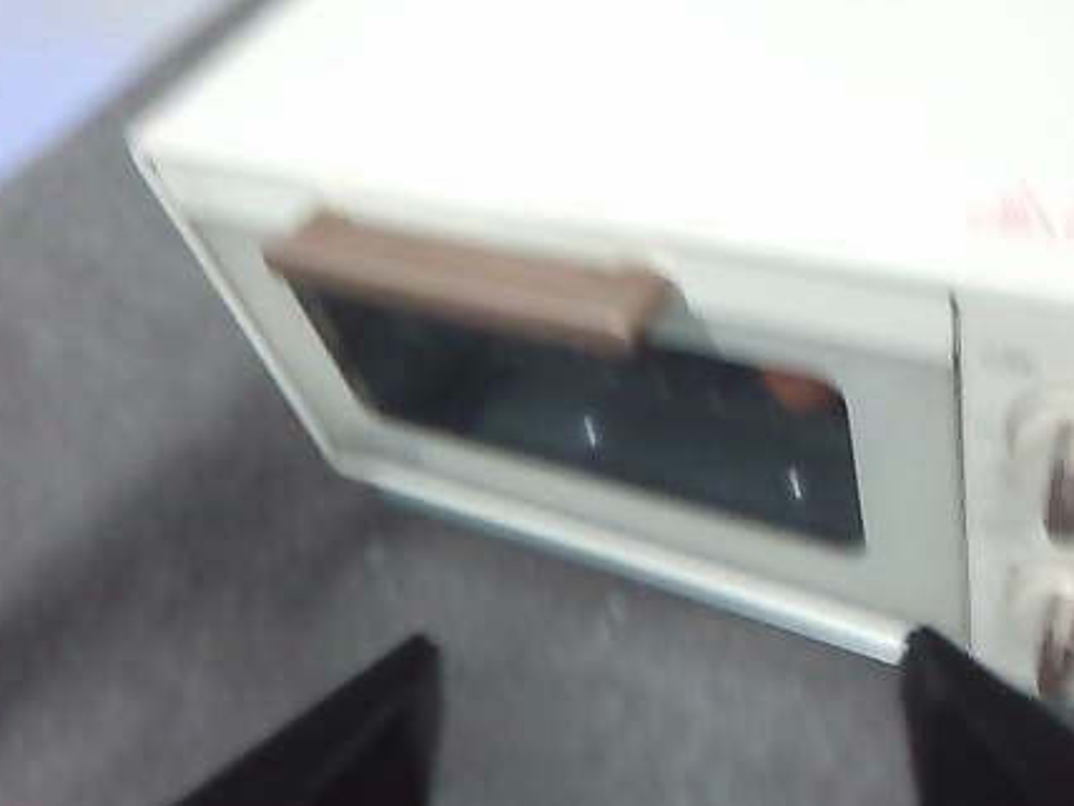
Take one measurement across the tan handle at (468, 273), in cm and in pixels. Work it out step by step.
Real size ≈ 2.5 cm
Edges: (460, 323), (474, 244)
Apparent size = sqrt((474 - 460)^2 + (323 - 244)^2) = 80 px
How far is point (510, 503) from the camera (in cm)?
47.7
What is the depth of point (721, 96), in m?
0.340
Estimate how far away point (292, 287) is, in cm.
43.3
